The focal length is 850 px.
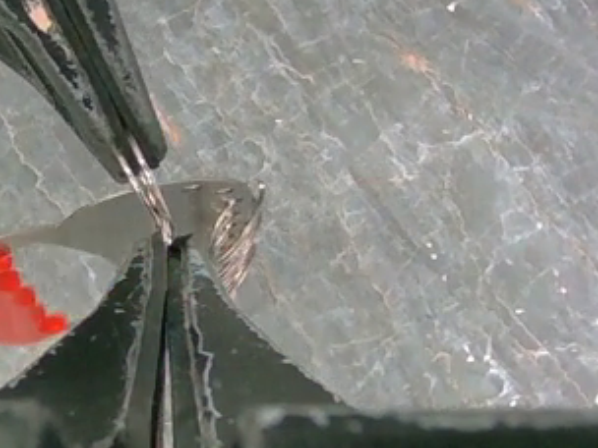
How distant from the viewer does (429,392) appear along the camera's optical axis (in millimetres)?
478

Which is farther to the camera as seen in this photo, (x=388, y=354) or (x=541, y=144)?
(x=541, y=144)

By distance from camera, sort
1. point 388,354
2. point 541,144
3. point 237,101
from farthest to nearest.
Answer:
point 541,144
point 237,101
point 388,354

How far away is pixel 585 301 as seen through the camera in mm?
521

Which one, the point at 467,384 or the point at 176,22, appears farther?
the point at 176,22

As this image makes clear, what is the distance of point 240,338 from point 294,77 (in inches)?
17.75

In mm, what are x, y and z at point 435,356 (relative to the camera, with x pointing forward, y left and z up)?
(486, -72, -72)

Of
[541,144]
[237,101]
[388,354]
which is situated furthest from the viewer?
[541,144]

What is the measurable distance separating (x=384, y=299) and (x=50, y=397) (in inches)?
16.58

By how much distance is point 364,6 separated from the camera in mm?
570

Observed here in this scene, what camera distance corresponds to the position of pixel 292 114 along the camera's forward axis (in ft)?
1.72

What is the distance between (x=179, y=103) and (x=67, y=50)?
0.37 m

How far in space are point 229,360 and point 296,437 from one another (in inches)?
2.29

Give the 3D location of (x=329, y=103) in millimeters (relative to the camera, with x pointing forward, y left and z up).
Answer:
(534, -17, 76)

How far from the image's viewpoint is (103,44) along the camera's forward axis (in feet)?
0.48

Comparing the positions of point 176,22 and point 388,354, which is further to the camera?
point 176,22

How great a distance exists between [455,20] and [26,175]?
303mm

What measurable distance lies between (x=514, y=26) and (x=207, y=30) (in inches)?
8.26

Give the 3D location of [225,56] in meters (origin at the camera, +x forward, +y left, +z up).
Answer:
(0.531, 0.048, 0.107)

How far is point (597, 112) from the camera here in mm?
577

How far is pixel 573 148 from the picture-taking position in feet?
1.84

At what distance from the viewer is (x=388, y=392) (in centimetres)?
47.2

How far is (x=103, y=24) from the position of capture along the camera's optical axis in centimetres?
14.5
